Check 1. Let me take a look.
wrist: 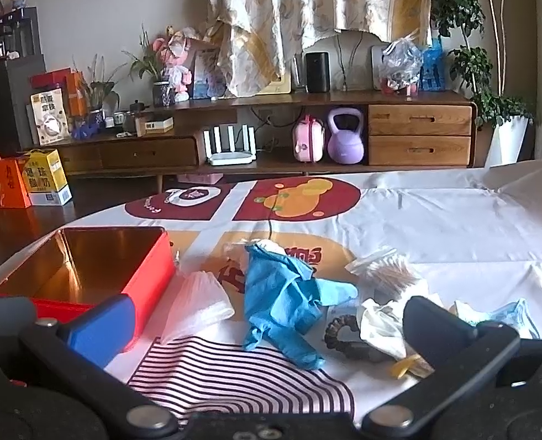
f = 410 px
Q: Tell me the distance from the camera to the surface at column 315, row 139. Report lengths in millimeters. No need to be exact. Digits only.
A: 1942
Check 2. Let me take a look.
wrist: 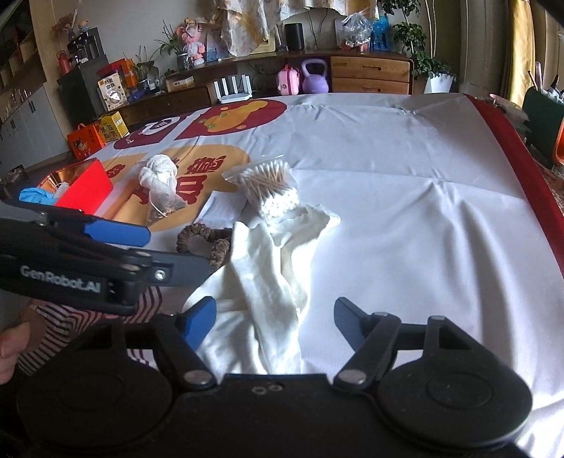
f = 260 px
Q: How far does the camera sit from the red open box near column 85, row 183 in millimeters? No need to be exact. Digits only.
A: 318
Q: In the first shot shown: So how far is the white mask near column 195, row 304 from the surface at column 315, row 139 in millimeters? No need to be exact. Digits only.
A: 1614
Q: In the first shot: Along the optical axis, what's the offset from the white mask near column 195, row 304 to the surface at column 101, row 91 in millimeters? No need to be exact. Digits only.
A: 1896
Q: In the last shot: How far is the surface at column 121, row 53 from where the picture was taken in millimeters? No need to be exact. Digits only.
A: 1641
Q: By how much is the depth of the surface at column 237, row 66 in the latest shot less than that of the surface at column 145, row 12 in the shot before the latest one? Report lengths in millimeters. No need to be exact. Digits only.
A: 500
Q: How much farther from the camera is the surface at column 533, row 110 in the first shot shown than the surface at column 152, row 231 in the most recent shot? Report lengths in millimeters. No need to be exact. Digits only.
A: 1451
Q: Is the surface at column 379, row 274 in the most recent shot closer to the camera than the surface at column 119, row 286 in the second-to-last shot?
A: yes
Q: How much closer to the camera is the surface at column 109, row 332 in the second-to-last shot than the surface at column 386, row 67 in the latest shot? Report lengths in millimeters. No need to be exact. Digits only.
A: 1126
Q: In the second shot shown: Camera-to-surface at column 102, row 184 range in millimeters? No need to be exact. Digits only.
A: 358
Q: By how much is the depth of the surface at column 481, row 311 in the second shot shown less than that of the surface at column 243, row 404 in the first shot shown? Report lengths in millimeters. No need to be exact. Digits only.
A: 167
